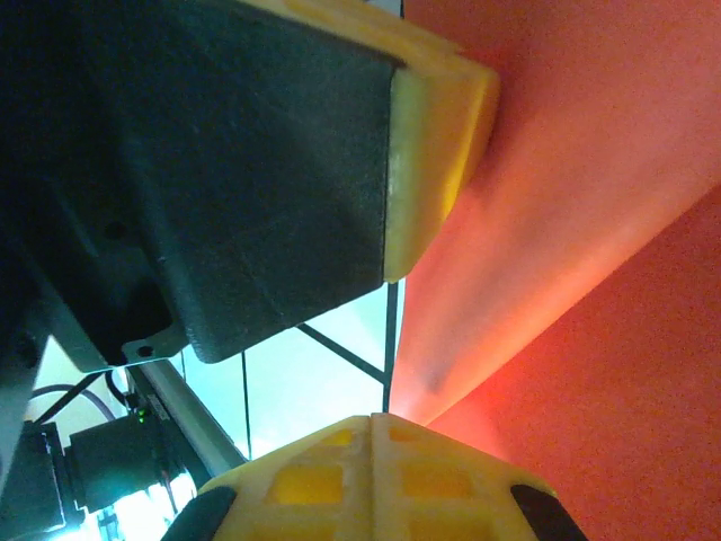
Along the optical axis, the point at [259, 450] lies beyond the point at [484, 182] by 131 millimetres.
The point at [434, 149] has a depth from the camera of 63 millimetres.
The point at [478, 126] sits 77 millimetres from the camera.
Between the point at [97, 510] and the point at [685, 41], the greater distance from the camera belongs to the point at [97, 510].
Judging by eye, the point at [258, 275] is 64 millimetres from the camera.
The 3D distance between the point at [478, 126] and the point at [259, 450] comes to 196 millimetres.
